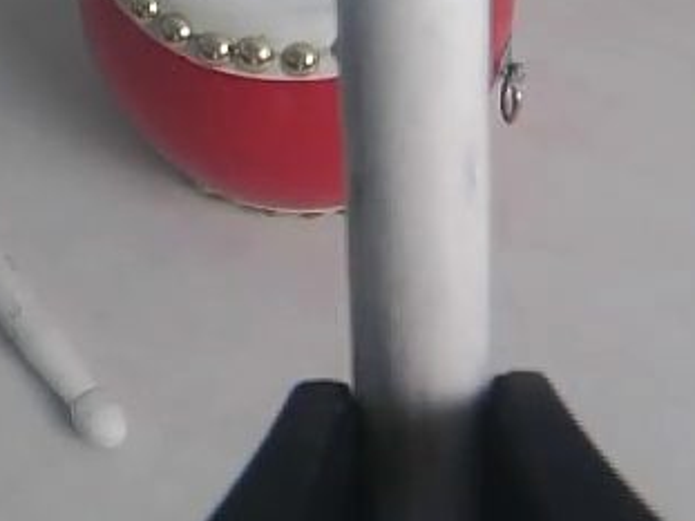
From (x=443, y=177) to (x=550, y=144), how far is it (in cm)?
30.5

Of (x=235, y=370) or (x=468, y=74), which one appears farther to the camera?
(x=235, y=370)

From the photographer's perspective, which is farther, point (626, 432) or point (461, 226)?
point (626, 432)

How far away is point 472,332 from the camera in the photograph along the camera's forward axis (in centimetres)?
10.4

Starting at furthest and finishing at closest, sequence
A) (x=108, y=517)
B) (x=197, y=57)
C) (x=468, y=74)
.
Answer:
(x=108, y=517)
(x=197, y=57)
(x=468, y=74)

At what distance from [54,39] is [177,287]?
11.2cm

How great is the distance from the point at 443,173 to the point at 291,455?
0.093ft

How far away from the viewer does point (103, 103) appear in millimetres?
400

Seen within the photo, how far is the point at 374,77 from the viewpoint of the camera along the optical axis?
9.4 centimetres

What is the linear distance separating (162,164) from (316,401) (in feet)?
0.946

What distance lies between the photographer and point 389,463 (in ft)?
0.354

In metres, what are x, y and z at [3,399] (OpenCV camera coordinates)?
(-0.107, 0.043, 0.357)

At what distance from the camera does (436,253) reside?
0.099 m

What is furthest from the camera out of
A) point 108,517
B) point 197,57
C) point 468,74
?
point 108,517

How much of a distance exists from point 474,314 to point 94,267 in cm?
28.8

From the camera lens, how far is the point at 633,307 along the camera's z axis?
0.368 meters

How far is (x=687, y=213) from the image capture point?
382 mm

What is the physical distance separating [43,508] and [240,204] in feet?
0.373

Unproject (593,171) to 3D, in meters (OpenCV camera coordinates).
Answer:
(0.088, -0.032, 0.389)

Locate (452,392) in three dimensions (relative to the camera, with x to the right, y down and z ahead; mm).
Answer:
(10, 12, 105)

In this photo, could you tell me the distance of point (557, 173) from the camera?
1.275 ft

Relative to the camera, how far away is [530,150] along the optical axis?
0.392 metres
